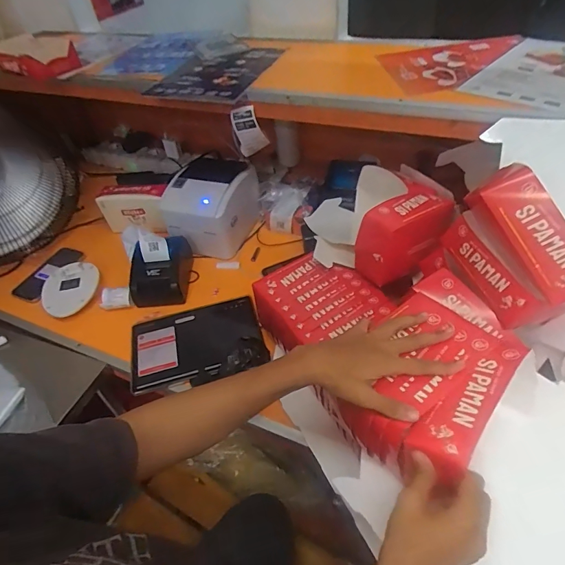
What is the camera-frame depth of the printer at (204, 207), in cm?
95.6
